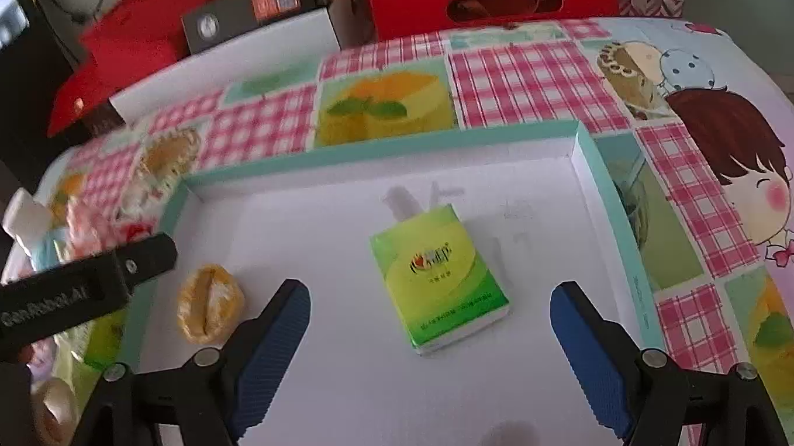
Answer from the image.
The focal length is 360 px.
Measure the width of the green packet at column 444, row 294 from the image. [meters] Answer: About 0.045 meters.
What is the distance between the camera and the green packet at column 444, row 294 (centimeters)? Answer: It's about 15.3 centimeters away.
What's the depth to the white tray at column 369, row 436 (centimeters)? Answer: Roughly 13.6 centimeters.
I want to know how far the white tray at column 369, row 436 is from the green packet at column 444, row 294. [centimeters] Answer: That's roughly 7.9 centimeters.
